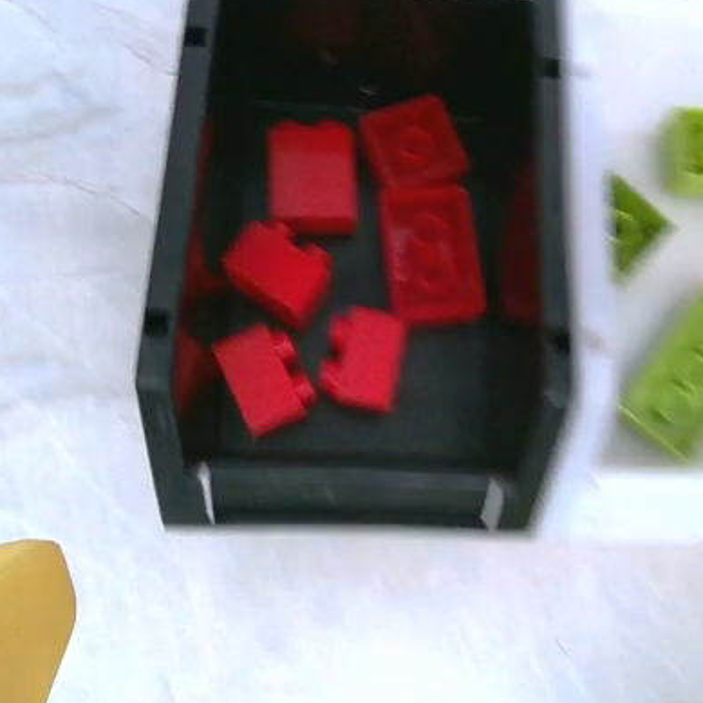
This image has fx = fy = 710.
<question>Judging by the camera image, is 'the gripper is not to the right of the lime green brick at <638, 224>' false or true?</question>
<answer>true</answer>
<question>After exchanging the two side halves of this picture, would the left half contain the lime green lego at <678, 393>?</question>
<answer>yes</answer>
